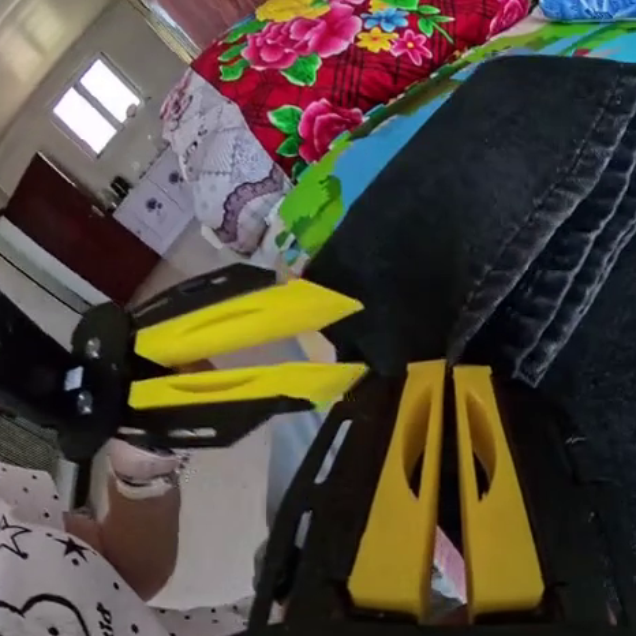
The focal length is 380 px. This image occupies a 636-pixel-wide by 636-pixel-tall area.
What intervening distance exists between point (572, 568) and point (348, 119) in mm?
731

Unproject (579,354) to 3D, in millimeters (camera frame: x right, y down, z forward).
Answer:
(136, 17, 168)

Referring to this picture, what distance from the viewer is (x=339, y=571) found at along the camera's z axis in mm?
59

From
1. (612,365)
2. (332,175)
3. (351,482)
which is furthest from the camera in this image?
(332,175)

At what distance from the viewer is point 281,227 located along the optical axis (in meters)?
0.626

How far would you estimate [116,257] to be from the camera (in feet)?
15.373

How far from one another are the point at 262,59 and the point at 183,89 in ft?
0.953

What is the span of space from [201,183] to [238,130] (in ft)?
0.374

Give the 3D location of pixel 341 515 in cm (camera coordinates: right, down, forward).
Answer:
(0.3, 3.8, 7.0)

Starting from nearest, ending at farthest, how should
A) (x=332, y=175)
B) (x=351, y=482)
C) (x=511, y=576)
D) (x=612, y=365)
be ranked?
(x=511, y=576), (x=351, y=482), (x=612, y=365), (x=332, y=175)

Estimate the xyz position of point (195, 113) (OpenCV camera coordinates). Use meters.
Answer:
(-0.302, -0.457, 0.825)

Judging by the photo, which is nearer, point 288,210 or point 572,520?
point 572,520

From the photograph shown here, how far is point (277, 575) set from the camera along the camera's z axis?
2.45 inches

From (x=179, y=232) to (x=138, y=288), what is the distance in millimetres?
969

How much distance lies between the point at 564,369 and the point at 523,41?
0.687 m

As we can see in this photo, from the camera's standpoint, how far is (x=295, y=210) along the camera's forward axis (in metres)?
0.615

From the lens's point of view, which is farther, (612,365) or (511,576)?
(612,365)

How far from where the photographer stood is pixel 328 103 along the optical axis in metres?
0.636

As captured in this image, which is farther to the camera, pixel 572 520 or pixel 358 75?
pixel 358 75

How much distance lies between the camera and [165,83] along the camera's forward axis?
4.028 m

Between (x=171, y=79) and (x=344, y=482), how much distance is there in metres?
5.142

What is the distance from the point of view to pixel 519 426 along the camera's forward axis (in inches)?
3.10

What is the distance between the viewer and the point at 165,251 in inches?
191.08
